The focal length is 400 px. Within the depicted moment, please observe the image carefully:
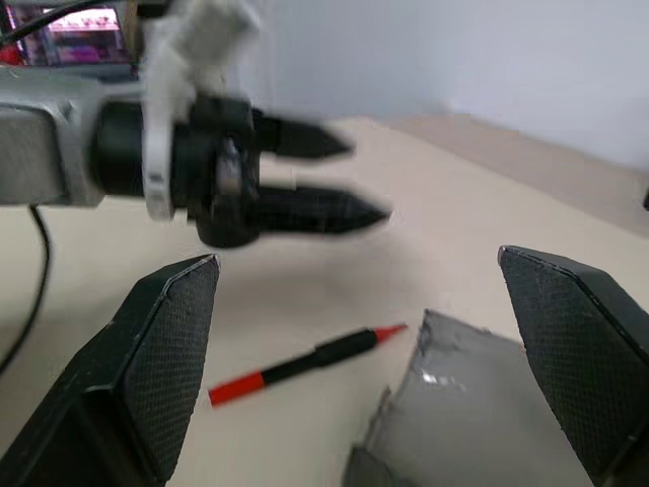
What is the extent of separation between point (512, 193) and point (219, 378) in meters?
0.41

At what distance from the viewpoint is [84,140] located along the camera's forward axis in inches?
7.05

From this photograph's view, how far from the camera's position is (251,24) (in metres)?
0.17

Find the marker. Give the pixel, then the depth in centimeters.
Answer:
(304, 361), 24.7 centimeters

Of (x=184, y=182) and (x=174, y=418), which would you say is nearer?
(x=174, y=418)

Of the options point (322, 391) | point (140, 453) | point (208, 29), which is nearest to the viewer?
point (140, 453)

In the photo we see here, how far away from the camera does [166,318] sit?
2.78 inches

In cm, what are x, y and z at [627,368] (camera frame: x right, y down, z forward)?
(4.7, 1.9, 6.0)

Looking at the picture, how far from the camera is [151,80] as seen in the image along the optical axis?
16.7cm

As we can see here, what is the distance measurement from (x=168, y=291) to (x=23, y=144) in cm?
14.6

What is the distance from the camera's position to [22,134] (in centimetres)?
16.7

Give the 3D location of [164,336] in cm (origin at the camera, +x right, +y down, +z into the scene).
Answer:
(-2.7, 1.6, 6.9)

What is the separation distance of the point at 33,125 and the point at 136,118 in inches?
1.62

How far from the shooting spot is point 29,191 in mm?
180

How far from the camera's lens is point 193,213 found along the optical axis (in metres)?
0.20

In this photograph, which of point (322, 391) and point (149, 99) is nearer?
point (149, 99)

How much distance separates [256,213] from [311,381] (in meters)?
0.11

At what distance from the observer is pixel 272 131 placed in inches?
9.45
